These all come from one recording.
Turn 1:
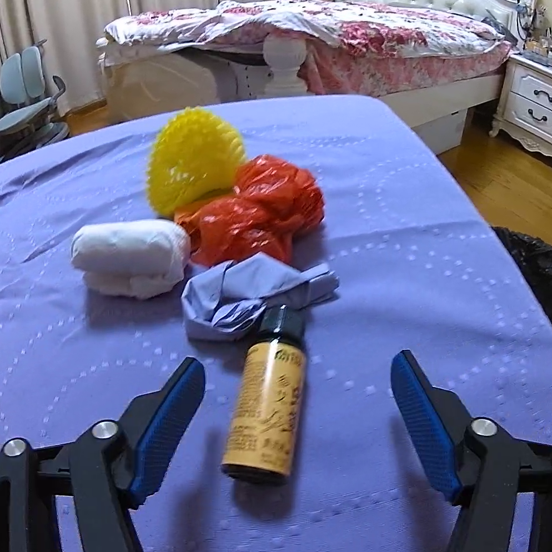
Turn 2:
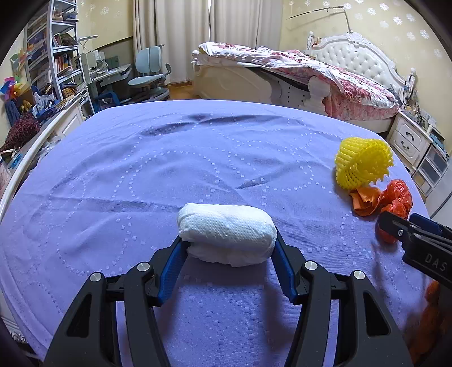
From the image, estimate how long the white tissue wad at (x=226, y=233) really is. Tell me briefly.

close to 5.8 cm

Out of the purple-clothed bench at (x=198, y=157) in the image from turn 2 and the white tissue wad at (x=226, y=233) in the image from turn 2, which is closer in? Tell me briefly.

Closer: the white tissue wad

